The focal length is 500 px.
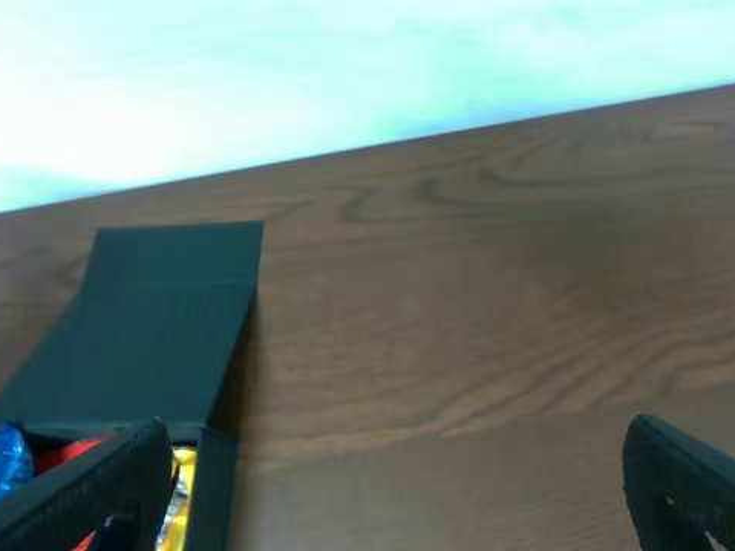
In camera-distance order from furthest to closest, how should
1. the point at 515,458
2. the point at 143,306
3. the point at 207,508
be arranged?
the point at 143,306
the point at 515,458
the point at 207,508

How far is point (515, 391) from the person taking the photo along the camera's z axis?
467mm

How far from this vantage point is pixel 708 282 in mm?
492

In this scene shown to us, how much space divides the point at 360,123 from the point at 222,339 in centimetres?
30.1

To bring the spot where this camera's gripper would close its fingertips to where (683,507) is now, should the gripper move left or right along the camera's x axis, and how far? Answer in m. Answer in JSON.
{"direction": "right", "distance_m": 0.043}

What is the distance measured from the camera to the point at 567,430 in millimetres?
446

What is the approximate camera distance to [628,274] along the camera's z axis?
0.505 m

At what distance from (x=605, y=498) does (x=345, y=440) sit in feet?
0.769

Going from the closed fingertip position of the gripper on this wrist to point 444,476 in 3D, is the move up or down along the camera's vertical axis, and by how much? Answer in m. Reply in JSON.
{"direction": "down", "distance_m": 0.146}

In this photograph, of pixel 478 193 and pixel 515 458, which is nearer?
pixel 515 458

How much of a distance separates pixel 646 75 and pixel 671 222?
7.72 inches

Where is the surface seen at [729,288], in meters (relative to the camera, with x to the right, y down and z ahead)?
(0.369, 0.013, 0.486)

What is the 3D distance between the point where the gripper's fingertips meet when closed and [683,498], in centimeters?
4.9

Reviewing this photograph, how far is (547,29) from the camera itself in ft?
1.703

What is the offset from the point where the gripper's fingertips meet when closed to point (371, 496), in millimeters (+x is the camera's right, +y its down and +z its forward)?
(-1, 162, 346)

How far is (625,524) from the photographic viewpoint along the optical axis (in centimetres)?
40.9

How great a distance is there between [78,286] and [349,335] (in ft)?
1.034

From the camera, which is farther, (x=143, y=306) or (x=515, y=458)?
(x=143, y=306)

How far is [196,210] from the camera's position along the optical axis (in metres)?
0.601

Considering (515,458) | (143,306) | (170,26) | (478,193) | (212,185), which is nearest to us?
(515,458)

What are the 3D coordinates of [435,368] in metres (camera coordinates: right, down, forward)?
(0.067, 0.091, 0.485)

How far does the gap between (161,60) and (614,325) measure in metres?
0.527

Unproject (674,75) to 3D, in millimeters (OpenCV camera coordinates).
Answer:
(380, -247, 591)

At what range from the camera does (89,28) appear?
47.5cm

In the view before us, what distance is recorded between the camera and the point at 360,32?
50.2 centimetres

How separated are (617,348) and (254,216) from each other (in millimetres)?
417
